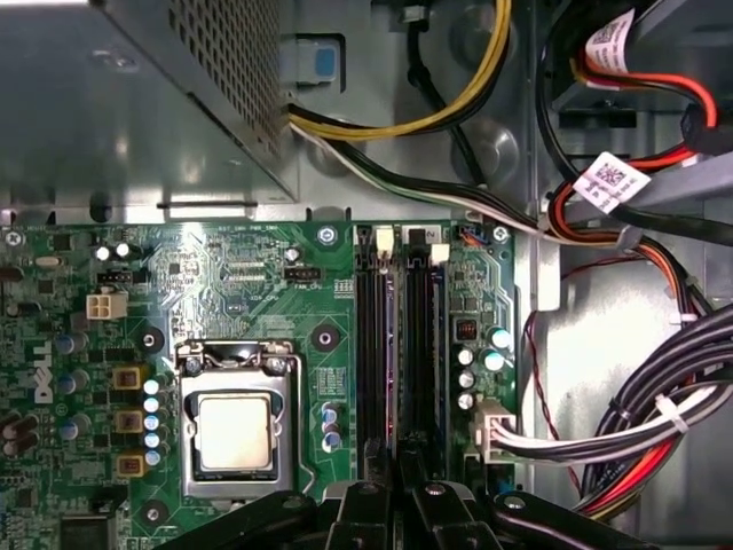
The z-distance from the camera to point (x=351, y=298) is 8 in.
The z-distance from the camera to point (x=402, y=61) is 8 in.
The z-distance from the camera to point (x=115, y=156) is 5 in.
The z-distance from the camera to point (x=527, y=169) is 8 in.
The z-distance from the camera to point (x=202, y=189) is 6 in.
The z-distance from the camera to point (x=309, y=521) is 4 in.
